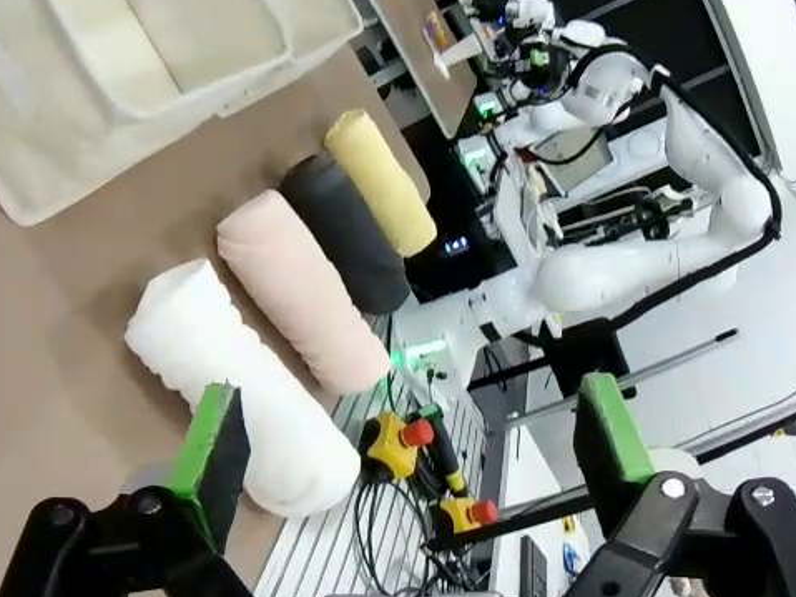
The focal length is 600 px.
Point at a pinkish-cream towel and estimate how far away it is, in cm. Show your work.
Pixel: (268, 246)
Endpoints: (238, 208), (371, 385)
Span in pixels = sqrt((371 - 238)**2 + (385 - 208)**2) = 221 px
Actual span ~ 21.0 cm
Distance = focal length * actual span / span in pixels = 600 * 21.0 / 221 = 57.0 cm
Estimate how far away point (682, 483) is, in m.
0.095
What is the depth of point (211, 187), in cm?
57.2
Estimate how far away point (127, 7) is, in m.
0.545
